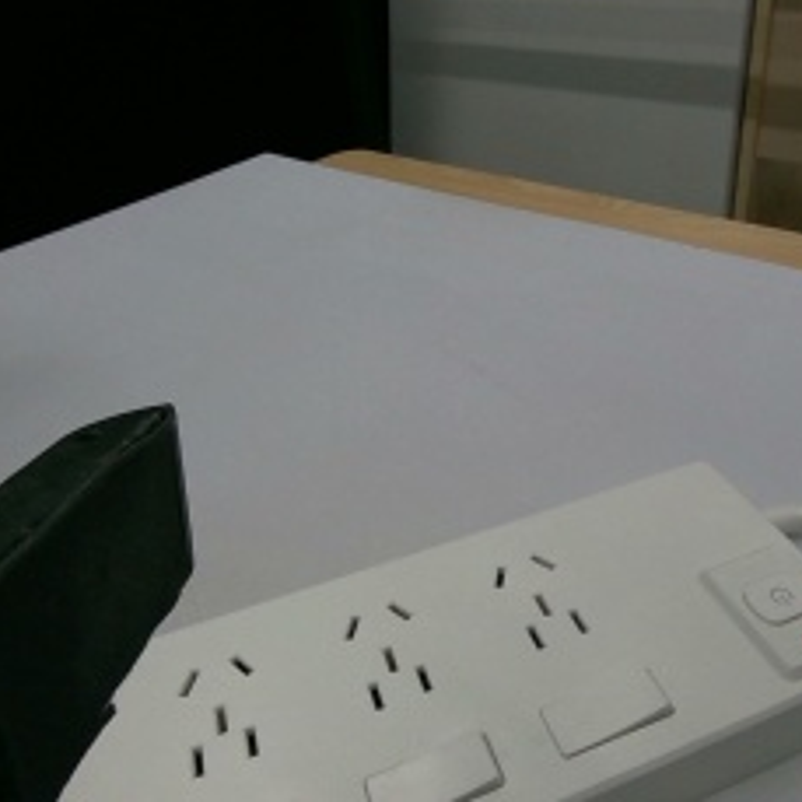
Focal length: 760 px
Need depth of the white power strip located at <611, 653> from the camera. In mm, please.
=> That's 194 millimeters.
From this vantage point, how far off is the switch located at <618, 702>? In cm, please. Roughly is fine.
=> Looks like 18 centimeters.
